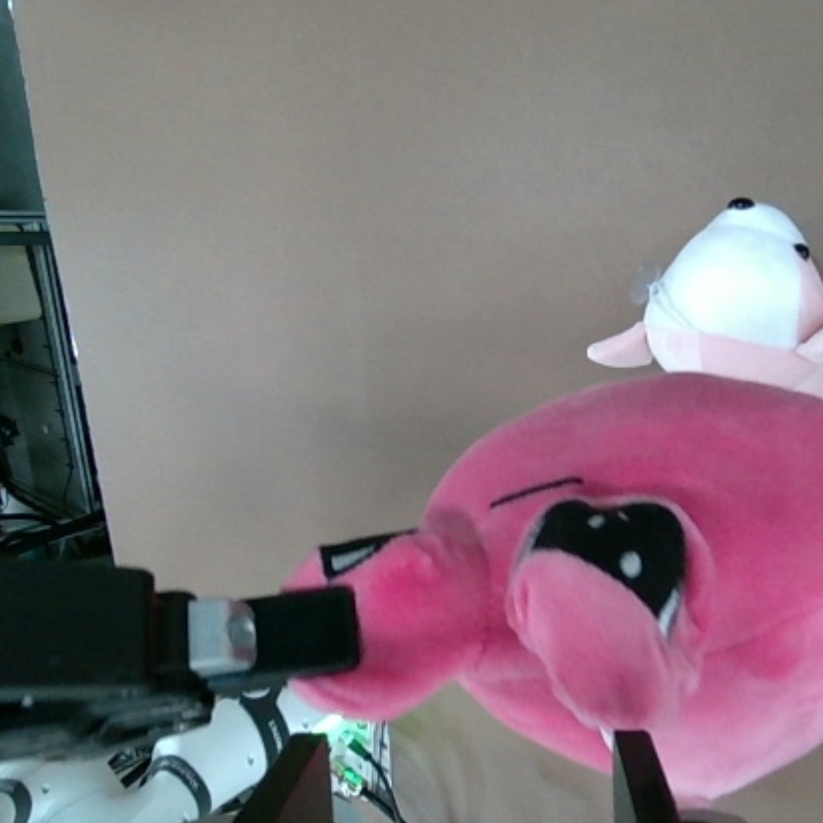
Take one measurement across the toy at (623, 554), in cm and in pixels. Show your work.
Real span ≈ 11.9 cm
Opposite edges: (574, 759), (667, 375)
Span in pixels = √((667 - 574)² + (759 - 375)²) = 395 px
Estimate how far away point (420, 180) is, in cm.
75.0
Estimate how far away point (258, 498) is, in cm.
108.2
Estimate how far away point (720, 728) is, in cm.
21.3
